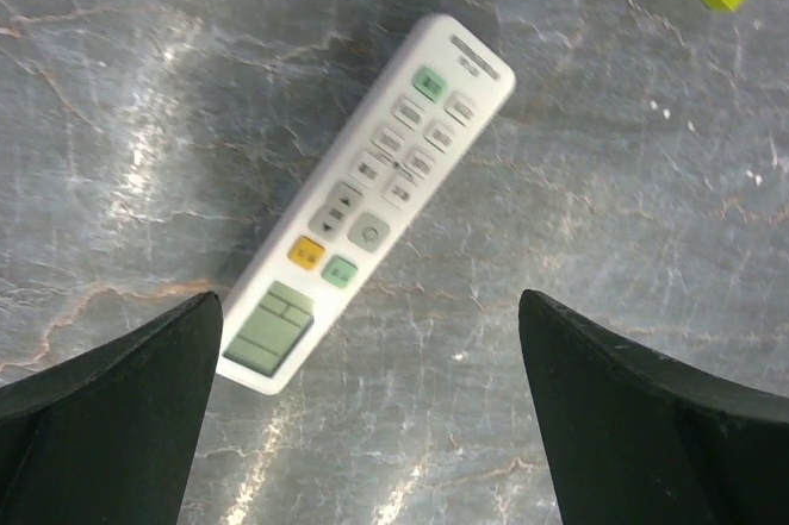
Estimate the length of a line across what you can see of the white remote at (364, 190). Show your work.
True size ≈ 14.7 cm
Edges: (225, 375), (477, 40)
Apparent size = √((477 − 225)² + (375 − 40)²) = 419 px
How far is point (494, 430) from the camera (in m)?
0.26
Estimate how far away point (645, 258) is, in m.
0.23
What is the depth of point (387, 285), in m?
0.21
